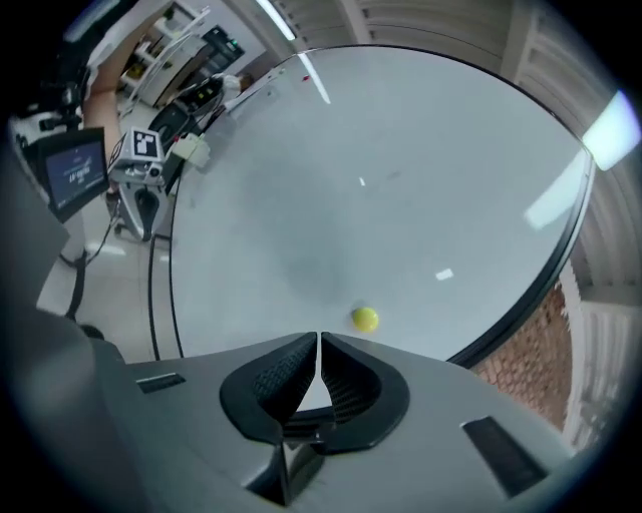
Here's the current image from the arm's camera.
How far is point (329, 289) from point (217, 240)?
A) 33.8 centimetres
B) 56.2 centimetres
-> B
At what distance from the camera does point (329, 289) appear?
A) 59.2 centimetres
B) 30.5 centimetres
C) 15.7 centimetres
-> A
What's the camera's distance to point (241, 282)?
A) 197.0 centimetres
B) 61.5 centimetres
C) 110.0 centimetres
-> B
